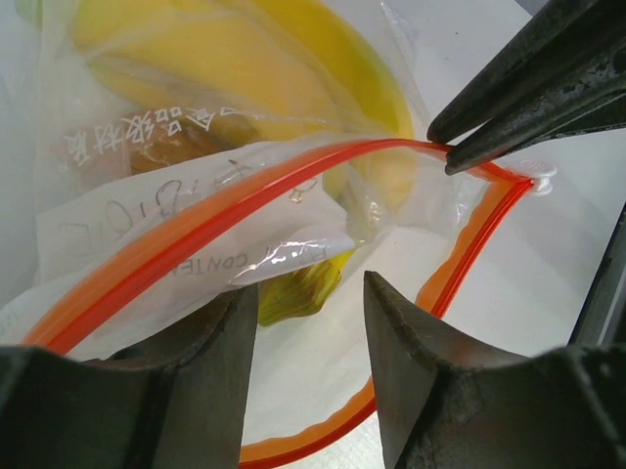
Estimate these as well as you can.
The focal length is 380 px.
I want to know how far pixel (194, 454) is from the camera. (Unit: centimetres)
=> 7.5
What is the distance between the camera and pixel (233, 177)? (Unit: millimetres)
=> 99
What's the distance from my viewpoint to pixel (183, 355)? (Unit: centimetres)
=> 7.3
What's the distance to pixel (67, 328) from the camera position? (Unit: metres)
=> 0.080
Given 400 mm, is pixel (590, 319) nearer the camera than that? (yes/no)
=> yes
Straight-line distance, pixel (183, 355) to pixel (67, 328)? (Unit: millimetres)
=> 29
